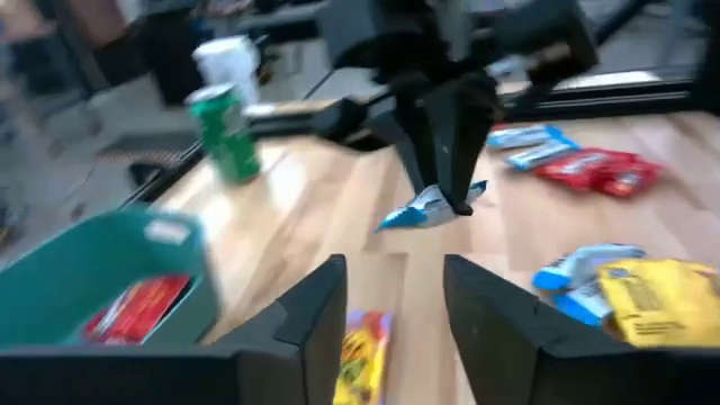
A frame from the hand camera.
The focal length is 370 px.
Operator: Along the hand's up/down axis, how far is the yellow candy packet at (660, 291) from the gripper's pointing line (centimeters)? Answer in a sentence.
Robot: The up/down move of the end effector in its own frame that lines it up with the yellow candy packet at (660, 291) is 7.3 cm down.
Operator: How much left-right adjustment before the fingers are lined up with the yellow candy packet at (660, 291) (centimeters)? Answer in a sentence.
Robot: The left/right gap between the gripper fingers and the yellow candy packet at (660, 291) measures 17.6 cm right.
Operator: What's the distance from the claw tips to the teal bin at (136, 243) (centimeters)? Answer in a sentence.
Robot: The teal bin is located 32.0 cm from the end effector's fingertips.
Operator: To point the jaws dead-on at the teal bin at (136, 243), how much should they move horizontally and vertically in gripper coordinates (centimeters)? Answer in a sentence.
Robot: The alignment correction needed for the teal bin at (136, 243) in the gripper frame is 22.3 cm left and 9.3 cm down.
